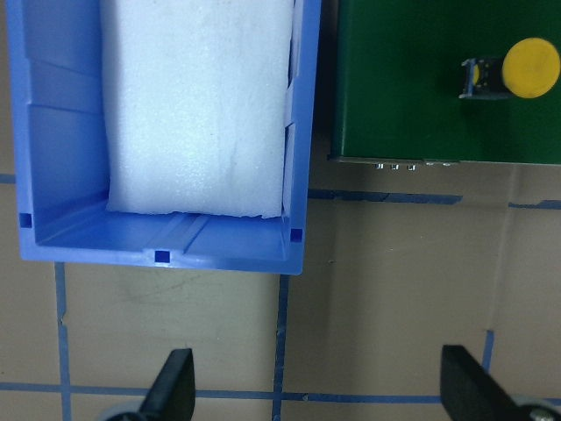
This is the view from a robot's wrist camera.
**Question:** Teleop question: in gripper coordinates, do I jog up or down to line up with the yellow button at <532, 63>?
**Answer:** up

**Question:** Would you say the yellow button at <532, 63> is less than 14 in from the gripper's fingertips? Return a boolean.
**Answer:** true

